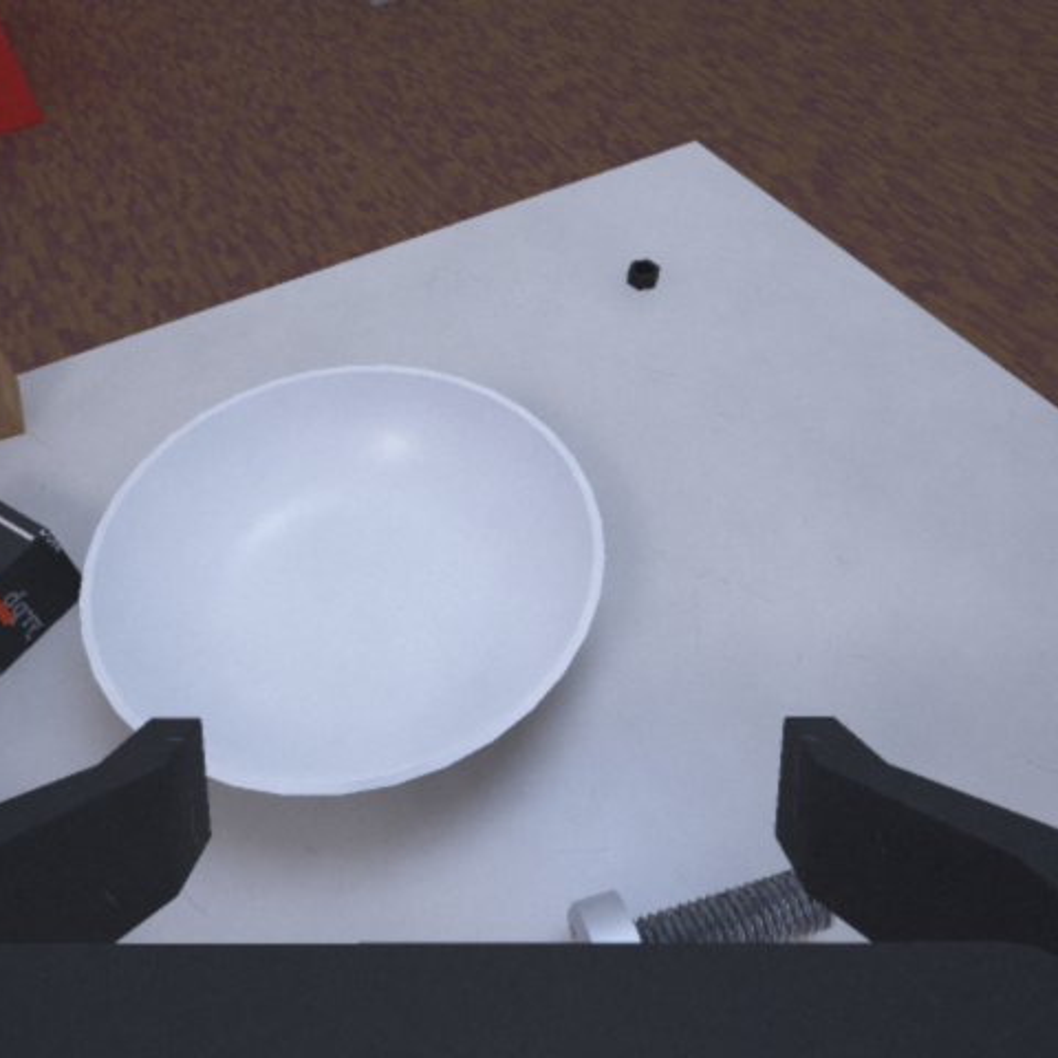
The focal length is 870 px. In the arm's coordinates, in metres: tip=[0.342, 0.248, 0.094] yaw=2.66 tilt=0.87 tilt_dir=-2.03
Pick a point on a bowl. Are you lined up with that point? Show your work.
Bowl: at (344, 578)
Where the gripper would land, going straight down: (502, 919)
Error right in the image ≈ -0.051 m
Error up in the image ≈ 0.106 m
Image right, in the arm's axes = (cos(yaw), sin(yaw)) = (cos(2.66), sin(2.66)) = (-0.886, 0.463)
Image up, in the arm's axes = (-sin(yaw), cos(yaw)) = (-0.463, -0.886)
Move = error right × image right + error up × image up = -0.051 × (-0.886, 0.463) + 0.106 × (-0.463, -0.886) = (-0.004, -0.118) m
Goal = tip + move = (0.342, 0.248) + (-0.004, -0.118) = (0.338, 0.130) m
Length of the move = √((-0.004)² + (-0.118)²) = 0.118 m
Lined up (within 0.02 m)? 0.118 ≥ 0.02, so no
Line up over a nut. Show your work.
Nut: at (642, 274)
Where the gripper would land, going straight down: (502, 919)
Error right in the image ≈ 0.065 m
Error up in the image ≈ 0.270 m
Image right, in the arm's axes = (cos(yaw), sin(yaw)) = (cos(2.66), sin(2.66)) = (-0.886, 0.463)
Image up, in the arm's axes = (-sin(yaw), cos(yaw)) = (-0.463, -0.886)
Move = error right × image right + error up × image up = 0.065 × (-0.886, 0.463) + 0.270 × (-0.463, -0.886) = (-0.183, -0.209) m
Goal = tip + move = (0.342, 0.248) + (-0.183, -0.209) = (0.159, 0.039) m
Length of the move = √((-0.183)² + (-0.209)²) = 0.278 m
Lined up before moving (within 0.02 m)? 0.278 ≥ 0.02, so no
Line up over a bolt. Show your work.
Bolt: at (708, 918)
Where the gripper would land, going straight down: (502, 919)
Error right in the image ≈ 0.050 m
Error up in the image ≈ -0.004 m
Image right, in the arm's axes = (cos(yaw), sin(yaw)) = (cos(2.66), sin(2.66)) = (-0.886, 0.463)
Image up, in the arm's axes = (-sin(yaw), cos(yaw)) = (-0.463, -0.886)
Move = error right × image right + error up × image up = 0.050 × (-0.886, 0.463) + (-0.004) × (-0.463, -0.886) = (-0.042, 0.027) m
Goal = tip + move = (0.342, 0.248) + (-0.042, 0.027) = (0.300, 0.275) m
Length of the move = √((-0.042)² + 0.027²) = 0.050 m
Lined up before moving (within 0.02 m)? 0.050 ≥ 0.02, so no
